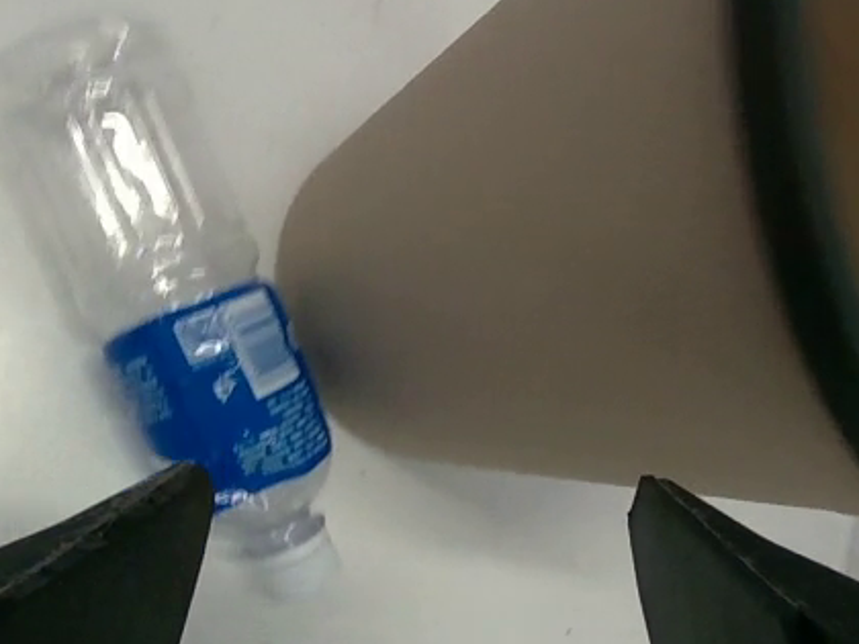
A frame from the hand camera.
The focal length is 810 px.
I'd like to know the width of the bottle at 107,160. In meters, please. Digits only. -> 0.068
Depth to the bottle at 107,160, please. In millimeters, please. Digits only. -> 307
